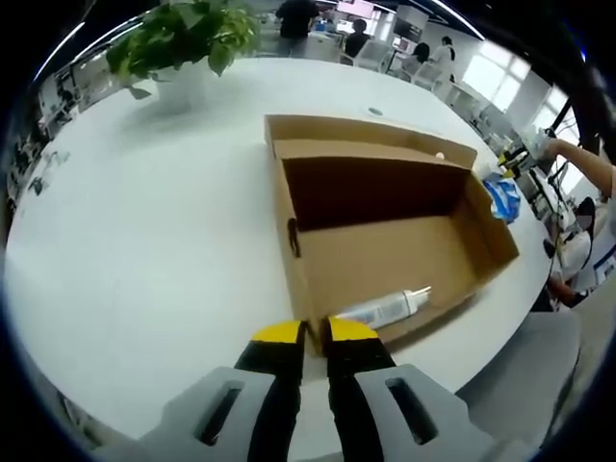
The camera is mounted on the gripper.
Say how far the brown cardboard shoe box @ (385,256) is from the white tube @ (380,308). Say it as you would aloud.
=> eight centimetres
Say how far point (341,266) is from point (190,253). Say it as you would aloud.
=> seventeen centimetres
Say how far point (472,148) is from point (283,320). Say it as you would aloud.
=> thirty-six centimetres
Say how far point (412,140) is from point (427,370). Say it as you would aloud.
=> thirty-nine centimetres
